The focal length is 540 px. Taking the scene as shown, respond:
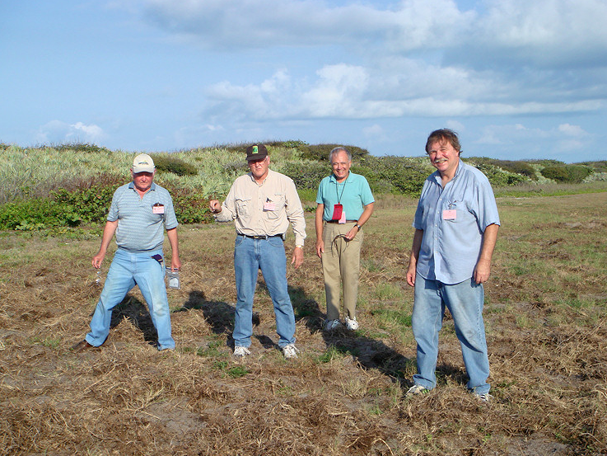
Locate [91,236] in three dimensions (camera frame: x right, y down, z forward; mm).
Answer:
(-5276, 205, 13341)

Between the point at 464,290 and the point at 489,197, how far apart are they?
725 millimetres

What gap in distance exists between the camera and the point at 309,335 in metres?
6.25

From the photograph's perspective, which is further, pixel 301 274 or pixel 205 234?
pixel 205 234

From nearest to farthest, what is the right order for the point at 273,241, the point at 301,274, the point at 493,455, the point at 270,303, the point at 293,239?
the point at 493,455
the point at 273,241
the point at 270,303
the point at 301,274
the point at 293,239

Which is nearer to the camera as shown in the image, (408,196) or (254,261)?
(254,261)

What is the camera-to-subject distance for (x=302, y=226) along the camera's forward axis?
5.45 metres

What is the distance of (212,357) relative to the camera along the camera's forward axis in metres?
5.47

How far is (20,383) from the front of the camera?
472cm

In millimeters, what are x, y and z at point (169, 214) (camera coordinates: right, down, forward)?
(-1344, -132, 5378)

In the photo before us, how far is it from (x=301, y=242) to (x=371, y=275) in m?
3.99

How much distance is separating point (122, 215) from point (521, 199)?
85.5ft

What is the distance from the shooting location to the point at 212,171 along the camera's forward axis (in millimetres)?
26504

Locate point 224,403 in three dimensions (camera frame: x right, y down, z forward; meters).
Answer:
(-0.64, 1.42, 4.36)

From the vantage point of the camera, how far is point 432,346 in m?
4.34

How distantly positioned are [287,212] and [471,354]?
2.24 meters

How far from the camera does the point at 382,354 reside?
5603 mm

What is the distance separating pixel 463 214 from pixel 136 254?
312cm

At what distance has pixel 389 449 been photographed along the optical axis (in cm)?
364

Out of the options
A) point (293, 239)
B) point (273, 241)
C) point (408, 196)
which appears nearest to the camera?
point (273, 241)

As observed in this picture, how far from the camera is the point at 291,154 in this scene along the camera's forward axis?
34.9m

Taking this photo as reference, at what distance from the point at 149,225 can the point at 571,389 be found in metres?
4.15

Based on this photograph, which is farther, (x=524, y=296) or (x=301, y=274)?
(x=301, y=274)
